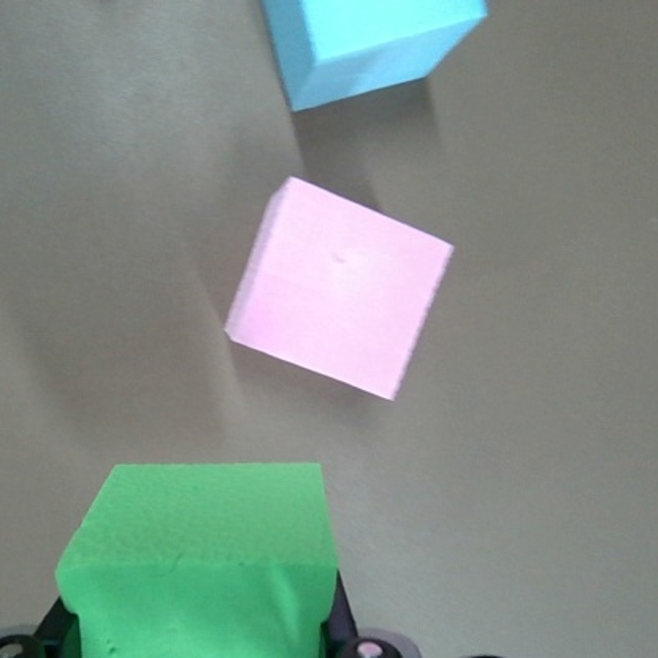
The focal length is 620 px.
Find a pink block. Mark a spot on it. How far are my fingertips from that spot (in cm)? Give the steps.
Where the fingertips would meet: at (207, 619), depth ≈ 16.4 cm
Pink block: at (338, 289), depth ≈ 21.6 cm
Ahead = object depth - fingertip depth = 21.6 - 16.4 = 5.2 cm
Right of the fingertips ≈ 4.3 cm
Down from the fingertips ≈ -9.7 cm
Distance = √(ahead² + right² + down²) = √(5.2² + 4.3² + (-9.7)²) = 11.8 cm
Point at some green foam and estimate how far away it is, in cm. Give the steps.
Location: (197, 570)
Edges: (76, 612), (327, 612)
Apparent span = 327 - 76 = 251 px
True span ≈ 5.3 cm
Depth = focal length × true span / apparent span = 620 × 5.3 / 251 = 13.1 cm
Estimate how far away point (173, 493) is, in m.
0.163
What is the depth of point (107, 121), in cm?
25.7
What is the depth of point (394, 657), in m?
0.114
